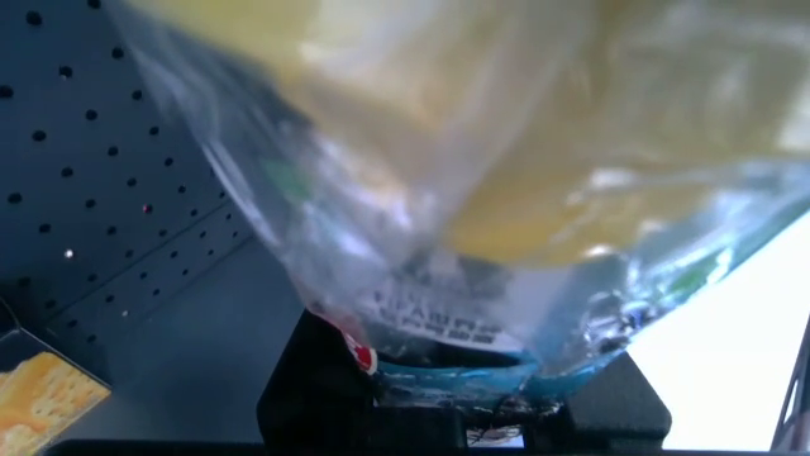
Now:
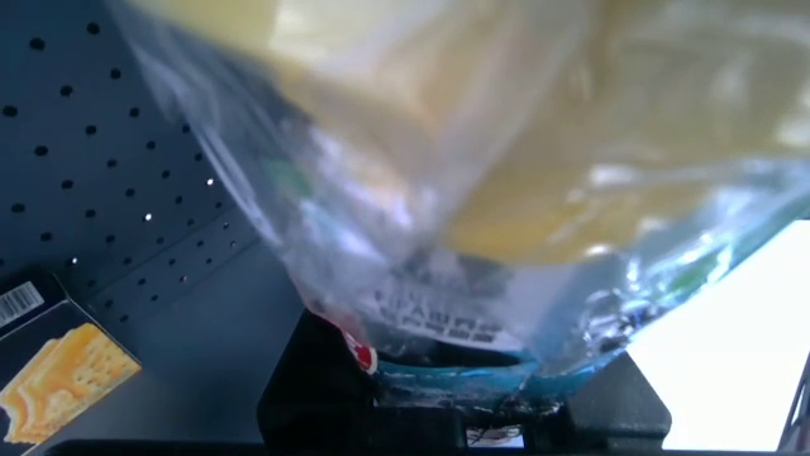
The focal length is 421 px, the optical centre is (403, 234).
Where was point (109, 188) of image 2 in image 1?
[67, 199]
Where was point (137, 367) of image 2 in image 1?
[106, 392]
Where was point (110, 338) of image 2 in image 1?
[73, 365]
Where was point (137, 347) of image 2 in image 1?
[107, 367]
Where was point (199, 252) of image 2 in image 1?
[173, 264]
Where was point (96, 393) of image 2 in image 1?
[60, 423]
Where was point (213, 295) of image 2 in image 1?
[190, 309]
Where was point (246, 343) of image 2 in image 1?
[227, 361]
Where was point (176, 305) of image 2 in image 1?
[150, 321]
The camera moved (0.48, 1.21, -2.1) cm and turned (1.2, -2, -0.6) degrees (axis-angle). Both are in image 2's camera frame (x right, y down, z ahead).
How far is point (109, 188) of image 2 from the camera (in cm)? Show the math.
Match in image 1: (67, 199)
Lens distortion: small
With the camera's turn undone = (67, 199) rotated by (-1.2, 2, 0.6) degrees = (91, 205)
Parallax in x = 91 − 109 = -18 px
Pixels from centre = 91 − 403 = -312 px
Depth = (focal length × move right − pixels from centre × move ahead) / parallax = (421 × 0.48 − (-312) × (-2.1)) / (-18) = (202.08 − 655.2) / (-18) = -453.12 / (-18) = 25.2 cm
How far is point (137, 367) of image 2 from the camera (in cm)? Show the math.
Match in image 1: (106, 392)
Lens distortion: small
With the camera's turn undone = (106, 392) rotated by (-1.2, 2, 0.6) degrees = (124, 395)
Parallax in y = 395 − 367 = 28 px
Pixels from centre = 395 − 234 = 161 px
Depth = (focal length × move down − pixels from centre × move ahead) / parallax = (421 × 1.21 − 161 × (-2.1)) / 28 = (509.41 − (-338.1)) / 28 = 847.51 / 28 = 30.3 cm
